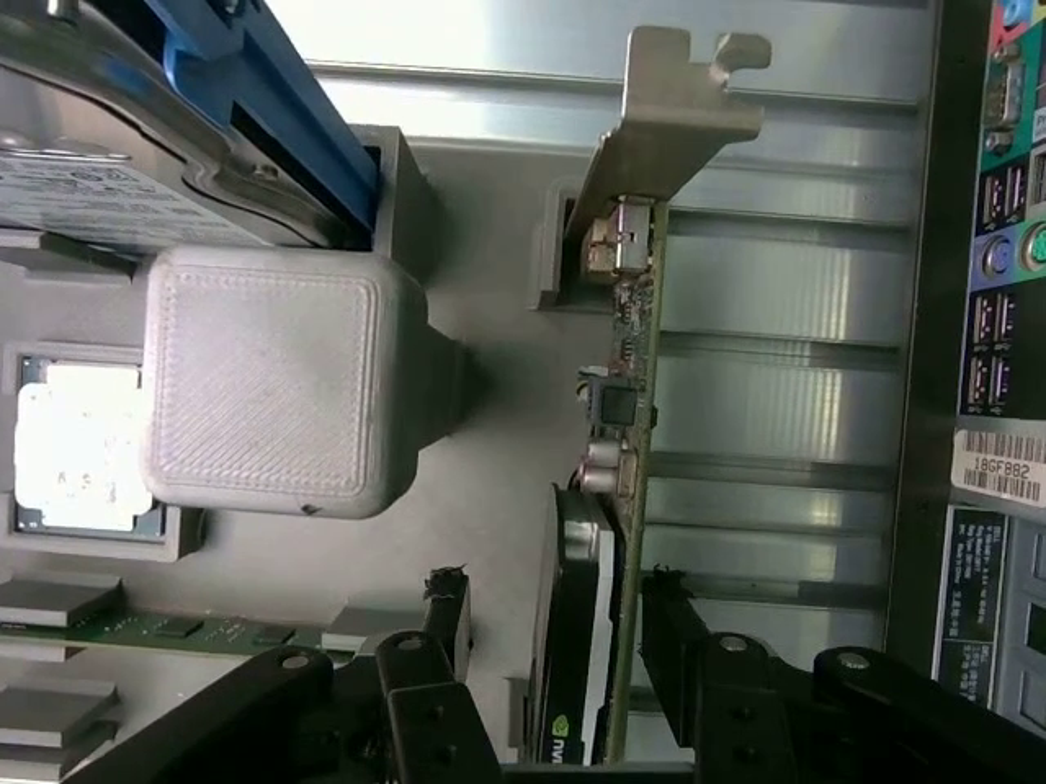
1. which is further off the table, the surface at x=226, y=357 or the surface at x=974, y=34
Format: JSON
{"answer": "surface at x=226, y=357"}
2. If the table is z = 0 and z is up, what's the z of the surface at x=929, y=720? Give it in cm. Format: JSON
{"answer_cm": 12.6}
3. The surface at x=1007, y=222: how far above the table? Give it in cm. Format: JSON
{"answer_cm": 3.0}
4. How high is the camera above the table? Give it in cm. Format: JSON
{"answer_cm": 20.7}
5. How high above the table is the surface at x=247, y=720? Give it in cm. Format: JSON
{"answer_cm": 12.5}
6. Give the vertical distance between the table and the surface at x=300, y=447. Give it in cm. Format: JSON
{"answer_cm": 14.1}
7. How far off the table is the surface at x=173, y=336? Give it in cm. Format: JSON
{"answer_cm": 14.0}
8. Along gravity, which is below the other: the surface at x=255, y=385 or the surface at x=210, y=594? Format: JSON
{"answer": "surface at x=210, y=594"}
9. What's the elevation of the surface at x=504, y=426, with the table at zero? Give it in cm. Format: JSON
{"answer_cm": 0.0}
